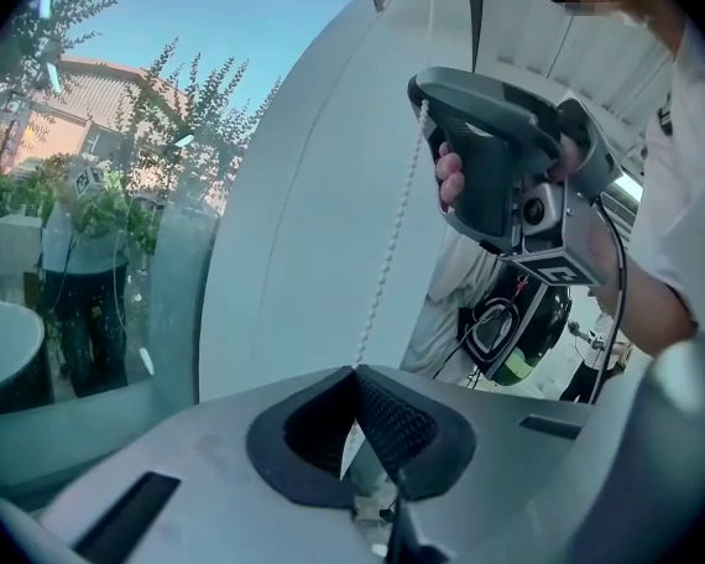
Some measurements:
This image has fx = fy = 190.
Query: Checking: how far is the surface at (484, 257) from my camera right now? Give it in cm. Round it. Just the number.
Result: 47
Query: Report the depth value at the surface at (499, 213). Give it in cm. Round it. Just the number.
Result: 11
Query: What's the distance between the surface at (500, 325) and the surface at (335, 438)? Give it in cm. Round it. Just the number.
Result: 53
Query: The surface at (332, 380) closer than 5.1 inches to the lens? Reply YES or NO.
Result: YES.
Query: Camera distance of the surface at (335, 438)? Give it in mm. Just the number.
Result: 82
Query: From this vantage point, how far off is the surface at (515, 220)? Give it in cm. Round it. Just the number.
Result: 10
